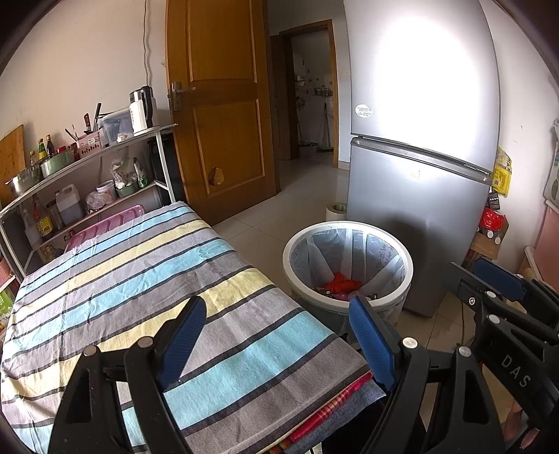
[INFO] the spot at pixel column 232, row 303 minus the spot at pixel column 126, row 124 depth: -61 cm
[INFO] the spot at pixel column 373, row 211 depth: 68 cm
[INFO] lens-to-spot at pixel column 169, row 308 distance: 24 cm
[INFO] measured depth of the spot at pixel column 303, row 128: 301 cm
